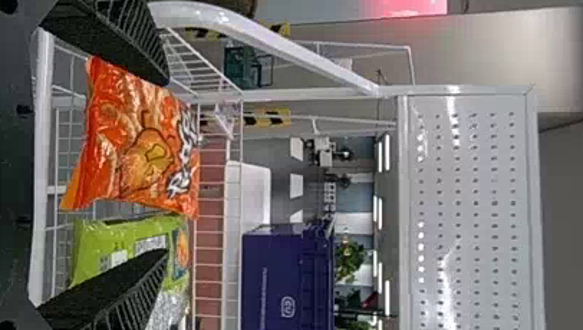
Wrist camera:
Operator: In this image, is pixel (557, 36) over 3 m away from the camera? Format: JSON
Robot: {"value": false}
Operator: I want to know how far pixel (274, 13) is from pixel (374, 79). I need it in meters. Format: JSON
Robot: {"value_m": 0.90}
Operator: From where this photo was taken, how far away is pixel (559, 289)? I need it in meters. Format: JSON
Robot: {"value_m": 2.10}
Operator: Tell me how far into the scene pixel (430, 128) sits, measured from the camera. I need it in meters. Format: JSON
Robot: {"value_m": 0.47}
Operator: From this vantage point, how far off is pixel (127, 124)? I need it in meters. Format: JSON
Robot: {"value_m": 0.29}
